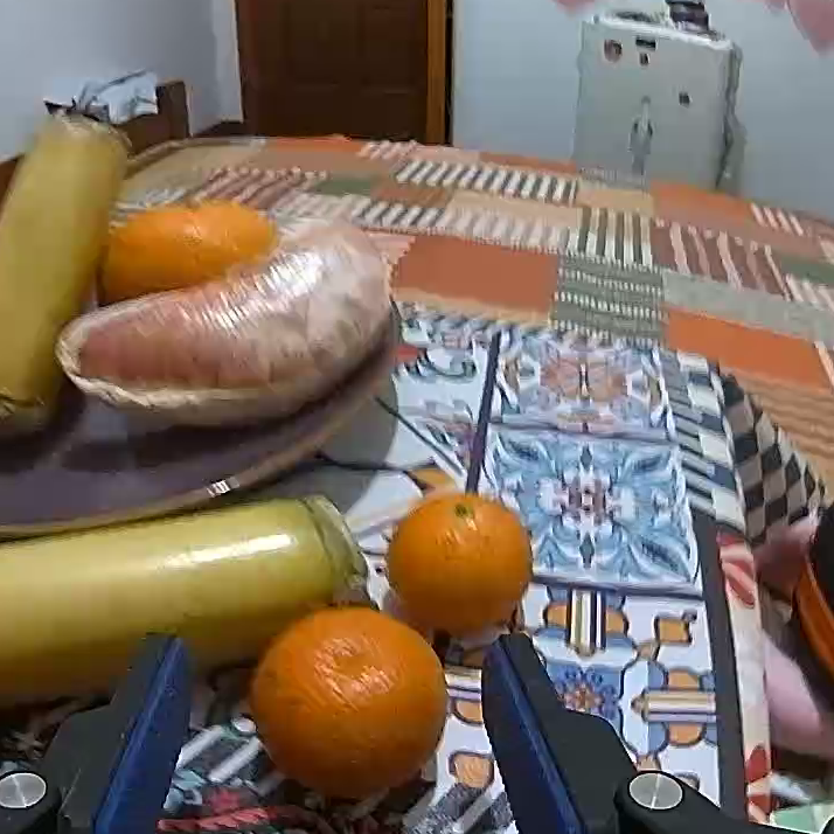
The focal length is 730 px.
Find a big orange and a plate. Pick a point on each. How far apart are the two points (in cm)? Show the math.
Big orange: at (348, 696), depth ~ 12.2 cm
Plate: at (102, 465), depth ~ 20.7 cm
Gap in the image plane ~ 8.2 cm
Depth gap = 20.7 - 12.2 = 8.5 cm
Distance = sqrt(gap in the image plane**2 + depth gap**2) = sqrt(8.2**2 + 8.5**2) = 11.8 cm
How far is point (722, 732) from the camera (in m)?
0.139
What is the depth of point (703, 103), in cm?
131.8
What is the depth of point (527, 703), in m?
0.096
